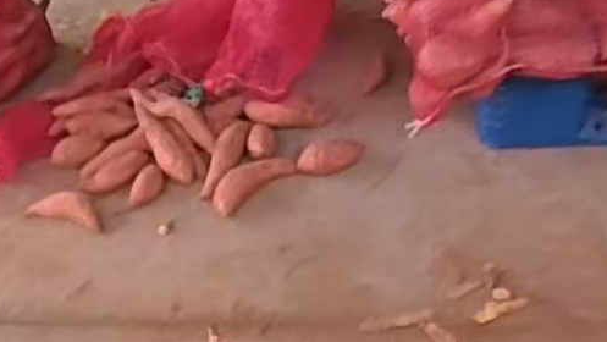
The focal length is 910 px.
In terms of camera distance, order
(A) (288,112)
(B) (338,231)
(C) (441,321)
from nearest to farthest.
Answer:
(C) (441,321)
(B) (338,231)
(A) (288,112)

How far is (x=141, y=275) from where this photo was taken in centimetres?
124.8

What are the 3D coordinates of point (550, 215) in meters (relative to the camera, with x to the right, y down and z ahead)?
(0.334, 0.061, 1.257)

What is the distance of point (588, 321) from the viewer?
3.657 feet

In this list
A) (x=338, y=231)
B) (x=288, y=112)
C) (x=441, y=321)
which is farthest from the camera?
(x=288, y=112)

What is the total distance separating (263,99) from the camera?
1.421 metres

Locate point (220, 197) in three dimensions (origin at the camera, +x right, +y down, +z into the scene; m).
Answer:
(-0.124, 0.039, 1.350)

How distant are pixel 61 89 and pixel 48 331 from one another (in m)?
0.581

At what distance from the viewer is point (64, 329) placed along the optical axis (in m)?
1.190

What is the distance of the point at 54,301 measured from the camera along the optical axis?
4.019 feet

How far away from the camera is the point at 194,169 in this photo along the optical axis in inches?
54.86

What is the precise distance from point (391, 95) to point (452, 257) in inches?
15.53

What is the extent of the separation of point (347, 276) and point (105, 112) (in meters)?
0.526

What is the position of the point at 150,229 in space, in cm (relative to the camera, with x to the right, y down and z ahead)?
(-22.3, 8.5, 131.8)

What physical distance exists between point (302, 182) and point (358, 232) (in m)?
0.135

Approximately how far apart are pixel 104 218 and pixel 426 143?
50.2 centimetres

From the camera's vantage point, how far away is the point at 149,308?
3.925 ft

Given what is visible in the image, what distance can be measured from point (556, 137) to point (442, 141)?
165mm

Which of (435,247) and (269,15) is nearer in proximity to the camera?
(435,247)

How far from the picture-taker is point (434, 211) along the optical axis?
1.293 meters

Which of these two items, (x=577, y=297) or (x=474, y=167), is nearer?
(x=577, y=297)

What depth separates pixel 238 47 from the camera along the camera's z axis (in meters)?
1.458

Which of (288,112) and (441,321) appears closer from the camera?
(441,321)
